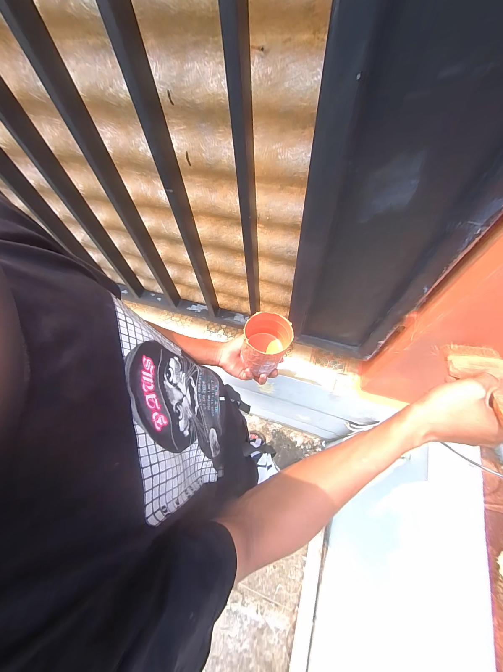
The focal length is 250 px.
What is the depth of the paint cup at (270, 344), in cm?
47.6
